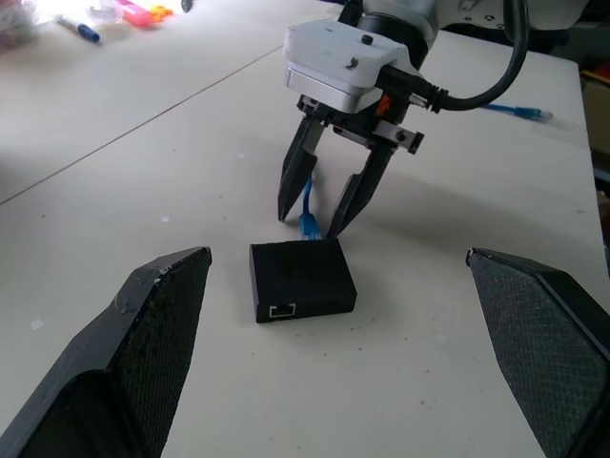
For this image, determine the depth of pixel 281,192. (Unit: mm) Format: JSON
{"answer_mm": 256}

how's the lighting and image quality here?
it's bright and washed out toward the top left, and the picture is a bit soft and grainy.

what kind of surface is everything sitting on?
it's all on a plain, light-coloured tabletop with a thin seam running across it.

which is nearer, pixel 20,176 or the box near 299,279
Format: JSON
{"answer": "box near 299,279"}

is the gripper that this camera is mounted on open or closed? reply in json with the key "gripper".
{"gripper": "open"}

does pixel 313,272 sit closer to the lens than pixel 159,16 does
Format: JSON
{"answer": true}

